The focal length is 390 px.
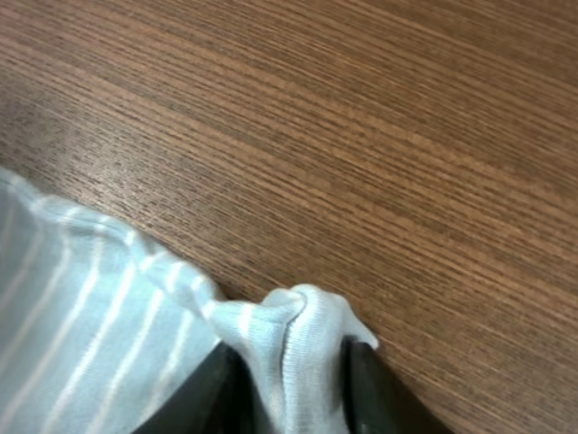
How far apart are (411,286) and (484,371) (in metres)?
0.028

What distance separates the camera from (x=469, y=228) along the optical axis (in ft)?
0.363

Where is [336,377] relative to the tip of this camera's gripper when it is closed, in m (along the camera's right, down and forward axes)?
(0.008, 0.004, -0.001)

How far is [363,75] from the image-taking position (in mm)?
129

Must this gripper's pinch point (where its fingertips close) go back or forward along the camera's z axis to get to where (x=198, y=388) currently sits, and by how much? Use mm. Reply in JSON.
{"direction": "back", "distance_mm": 27}

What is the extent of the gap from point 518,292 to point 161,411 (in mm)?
93

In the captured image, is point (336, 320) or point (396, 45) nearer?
point (336, 320)

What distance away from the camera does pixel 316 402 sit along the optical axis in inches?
3.58

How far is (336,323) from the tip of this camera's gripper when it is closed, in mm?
12

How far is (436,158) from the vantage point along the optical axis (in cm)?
11.8

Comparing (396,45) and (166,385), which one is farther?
(396,45)

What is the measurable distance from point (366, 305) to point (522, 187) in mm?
59

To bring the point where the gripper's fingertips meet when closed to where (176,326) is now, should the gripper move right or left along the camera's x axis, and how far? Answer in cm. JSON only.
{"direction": "left", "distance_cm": 3.3}

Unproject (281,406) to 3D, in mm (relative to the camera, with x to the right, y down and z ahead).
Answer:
(-2, 44, 90)

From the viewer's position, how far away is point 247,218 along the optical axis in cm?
11.4

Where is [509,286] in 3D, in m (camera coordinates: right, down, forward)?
(0.061, 0.019, 0.105)

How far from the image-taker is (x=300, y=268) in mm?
109

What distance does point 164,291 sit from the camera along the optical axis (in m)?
0.107

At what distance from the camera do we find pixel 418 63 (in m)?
0.129

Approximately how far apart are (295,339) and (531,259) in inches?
2.77

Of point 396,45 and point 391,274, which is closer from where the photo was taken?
point 391,274

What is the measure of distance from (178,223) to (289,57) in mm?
67

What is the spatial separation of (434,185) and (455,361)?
4.9cm

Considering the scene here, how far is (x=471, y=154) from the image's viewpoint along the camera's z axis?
0.387 ft

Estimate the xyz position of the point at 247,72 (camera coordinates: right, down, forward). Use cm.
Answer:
(-1.4, -4.8, 13.1)
